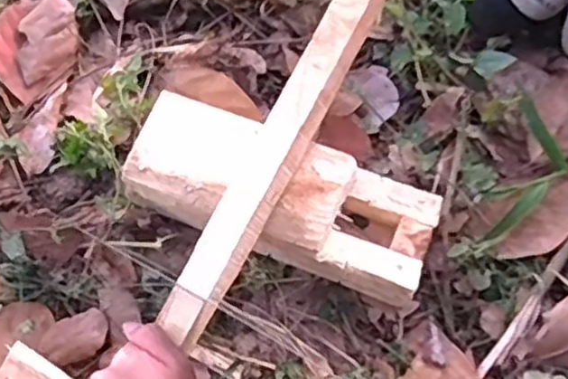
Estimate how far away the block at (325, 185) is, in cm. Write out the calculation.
Endpoints: (136, 138), (426, 251)
Actual span ~ 27.2 cm
Apparent span = sqrt((426 - 136)**2 + (251 - 138)**2) = 311 px
Focal length ~ 680 px
Depth = focal length * actual span / apparent span = 680 * 27.2 / 311 = 59.5 cm
